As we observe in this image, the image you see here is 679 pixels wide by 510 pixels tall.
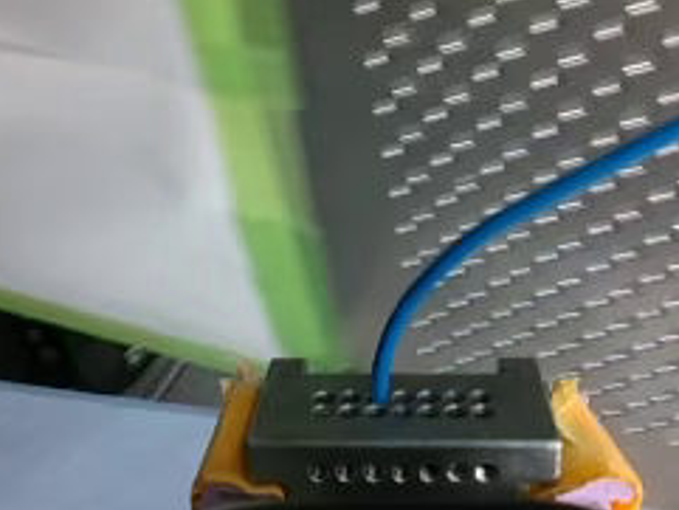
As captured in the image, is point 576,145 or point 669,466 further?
point 669,466

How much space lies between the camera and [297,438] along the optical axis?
0.110 m

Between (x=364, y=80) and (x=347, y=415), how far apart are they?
217 millimetres

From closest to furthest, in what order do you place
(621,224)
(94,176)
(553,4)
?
(553,4), (621,224), (94,176)

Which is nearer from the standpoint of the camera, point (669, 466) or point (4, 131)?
point (669, 466)

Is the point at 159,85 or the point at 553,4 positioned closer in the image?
the point at 553,4

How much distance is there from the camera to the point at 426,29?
0.286 meters

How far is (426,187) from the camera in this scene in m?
0.337

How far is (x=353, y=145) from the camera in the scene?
0.338m

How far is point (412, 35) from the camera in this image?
29.0cm

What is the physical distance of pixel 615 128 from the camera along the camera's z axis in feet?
0.917

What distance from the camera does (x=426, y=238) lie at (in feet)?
1.170

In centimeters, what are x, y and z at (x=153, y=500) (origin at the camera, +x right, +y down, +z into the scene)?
(-12.3, 16.3, 56.6)

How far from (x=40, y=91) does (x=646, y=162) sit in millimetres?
282

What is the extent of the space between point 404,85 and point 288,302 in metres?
0.164

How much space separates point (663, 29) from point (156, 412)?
0.366 meters

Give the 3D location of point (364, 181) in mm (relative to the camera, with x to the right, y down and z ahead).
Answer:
(10, -30, 350)

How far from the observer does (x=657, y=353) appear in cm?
34.1

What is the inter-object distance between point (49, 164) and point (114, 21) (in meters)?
0.127

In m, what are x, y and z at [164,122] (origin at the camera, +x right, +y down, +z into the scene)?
(-0.077, -0.058, 0.381)

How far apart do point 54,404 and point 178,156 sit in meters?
0.215

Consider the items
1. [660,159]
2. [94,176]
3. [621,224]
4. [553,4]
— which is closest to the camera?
[553,4]

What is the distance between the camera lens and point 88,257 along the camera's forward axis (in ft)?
1.637
